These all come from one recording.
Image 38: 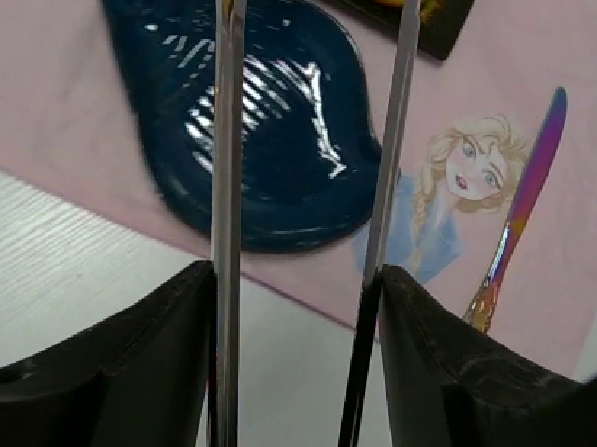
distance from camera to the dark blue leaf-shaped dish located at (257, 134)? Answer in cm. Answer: Estimated at 35.5 centimeters.
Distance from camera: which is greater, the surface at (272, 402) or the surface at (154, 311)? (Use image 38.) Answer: The surface at (272, 402).
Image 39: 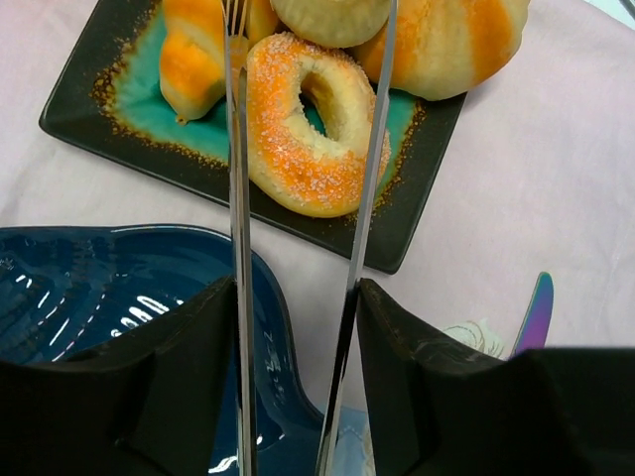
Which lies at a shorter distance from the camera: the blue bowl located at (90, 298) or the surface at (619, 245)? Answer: The blue bowl located at (90, 298).
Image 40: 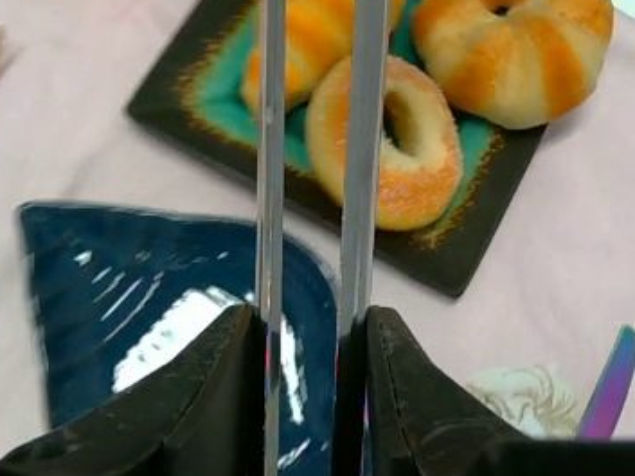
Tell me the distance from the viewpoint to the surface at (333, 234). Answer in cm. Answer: I'd estimate 39.1 centimeters.
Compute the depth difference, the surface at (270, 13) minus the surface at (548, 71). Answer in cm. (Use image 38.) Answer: Depth difference is -6.7 centimeters.
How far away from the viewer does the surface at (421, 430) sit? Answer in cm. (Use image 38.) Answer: 8.7 centimeters.
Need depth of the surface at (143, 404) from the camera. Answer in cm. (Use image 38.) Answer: Approximately 9.1 centimeters.
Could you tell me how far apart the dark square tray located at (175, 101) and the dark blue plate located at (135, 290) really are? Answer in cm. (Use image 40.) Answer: approx 10.6 centimeters
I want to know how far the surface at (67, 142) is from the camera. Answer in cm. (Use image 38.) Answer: 35.4 centimeters or so.
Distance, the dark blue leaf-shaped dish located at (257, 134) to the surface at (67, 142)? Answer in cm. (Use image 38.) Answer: The distance is about 11.7 centimeters.
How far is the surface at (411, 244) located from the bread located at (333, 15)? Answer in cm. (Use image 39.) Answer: Around 13.0 centimeters.
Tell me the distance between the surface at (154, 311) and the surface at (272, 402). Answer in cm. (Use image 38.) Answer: It's about 28.3 centimeters.
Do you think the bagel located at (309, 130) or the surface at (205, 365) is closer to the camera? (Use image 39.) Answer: I'd say the surface at (205, 365).
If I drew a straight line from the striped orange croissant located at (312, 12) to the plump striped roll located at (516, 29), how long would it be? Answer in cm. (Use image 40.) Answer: It's about 10.8 centimeters.
